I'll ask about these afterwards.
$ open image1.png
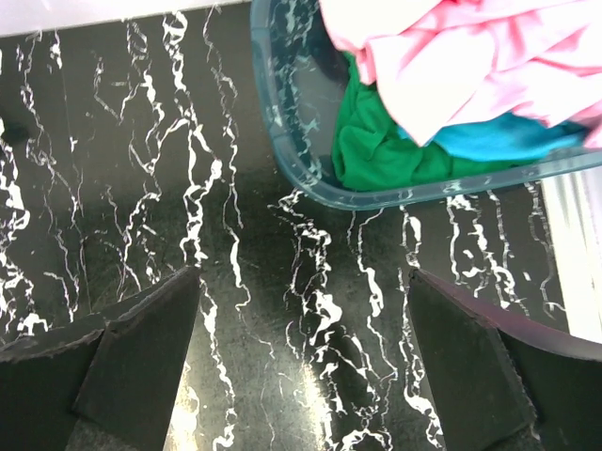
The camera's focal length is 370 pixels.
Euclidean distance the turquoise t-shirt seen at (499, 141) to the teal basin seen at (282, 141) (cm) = 19.3
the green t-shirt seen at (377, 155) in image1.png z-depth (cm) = 35.8
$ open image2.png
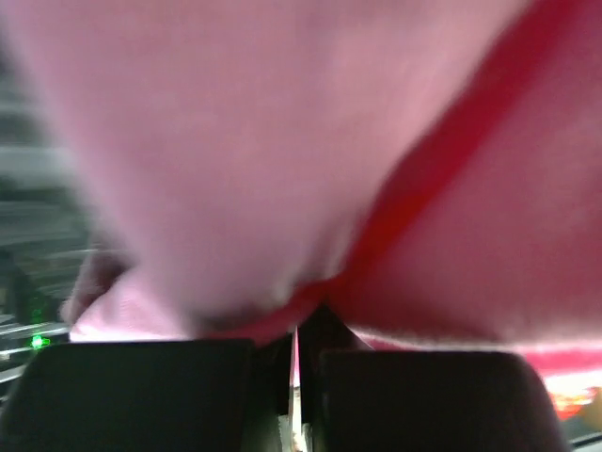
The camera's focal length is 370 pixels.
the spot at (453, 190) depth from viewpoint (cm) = 8.6
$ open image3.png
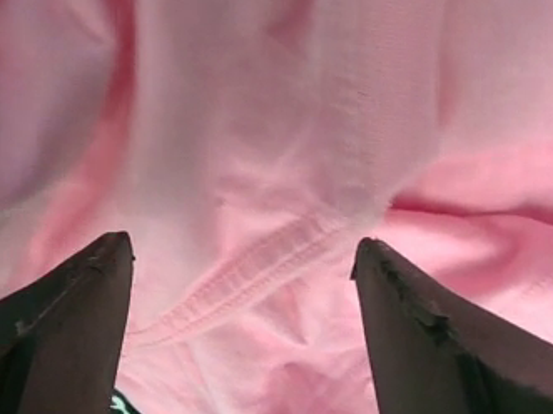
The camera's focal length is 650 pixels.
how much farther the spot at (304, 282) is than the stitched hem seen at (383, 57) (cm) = 6.1
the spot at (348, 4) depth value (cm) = 13.4
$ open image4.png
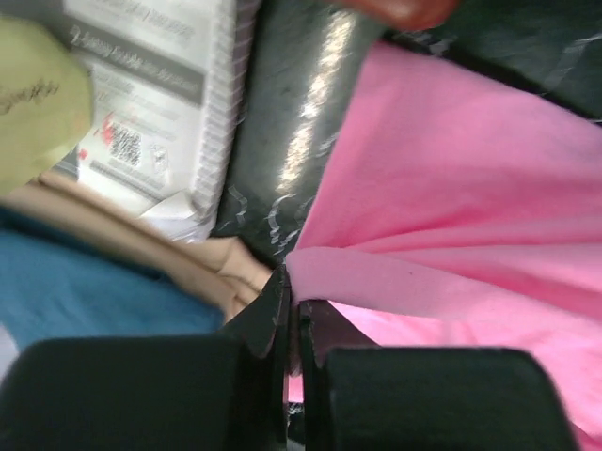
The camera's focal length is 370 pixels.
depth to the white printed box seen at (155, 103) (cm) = 19.5
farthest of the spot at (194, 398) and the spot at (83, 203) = spot at (83, 203)
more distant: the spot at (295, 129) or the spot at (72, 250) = spot at (72, 250)
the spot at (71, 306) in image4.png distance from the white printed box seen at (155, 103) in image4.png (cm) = 16.4
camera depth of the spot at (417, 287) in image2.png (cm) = 9.1
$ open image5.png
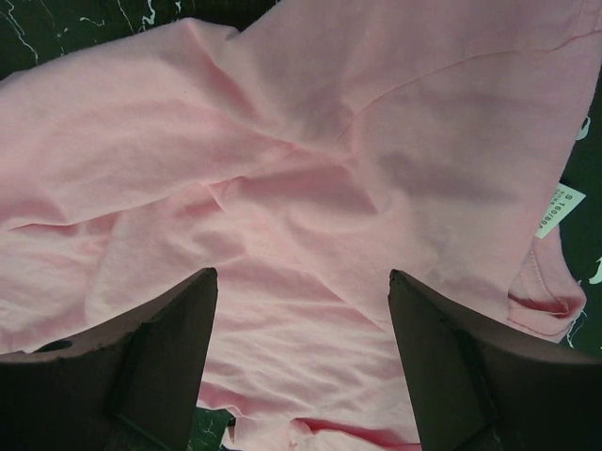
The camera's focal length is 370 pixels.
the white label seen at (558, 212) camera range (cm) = 19.2
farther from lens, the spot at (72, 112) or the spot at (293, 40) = spot at (72, 112)
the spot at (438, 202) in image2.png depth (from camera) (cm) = 8.7
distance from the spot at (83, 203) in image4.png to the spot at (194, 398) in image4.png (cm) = 27.7
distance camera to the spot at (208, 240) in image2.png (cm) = 8.6
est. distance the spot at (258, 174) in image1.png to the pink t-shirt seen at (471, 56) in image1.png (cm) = 22.8
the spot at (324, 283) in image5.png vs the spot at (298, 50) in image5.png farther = spot at (324, 283) in image5.png
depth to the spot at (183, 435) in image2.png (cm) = 3.7
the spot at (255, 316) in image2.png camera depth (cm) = 9.4
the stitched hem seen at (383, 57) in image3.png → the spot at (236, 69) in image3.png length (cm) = 3.4
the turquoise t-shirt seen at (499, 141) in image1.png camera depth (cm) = 32.7
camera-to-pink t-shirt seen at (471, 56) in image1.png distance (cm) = 30.0
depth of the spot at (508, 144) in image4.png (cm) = 14.8
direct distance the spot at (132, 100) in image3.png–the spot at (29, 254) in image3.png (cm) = 5.5
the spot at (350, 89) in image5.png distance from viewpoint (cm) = 17.9
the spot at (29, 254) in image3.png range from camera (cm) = 17.4
